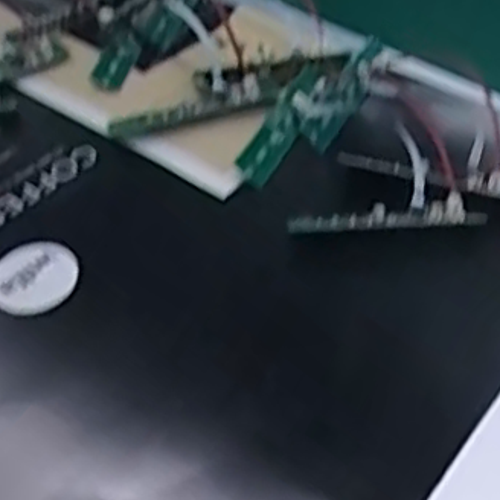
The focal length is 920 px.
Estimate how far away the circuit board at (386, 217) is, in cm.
39.1
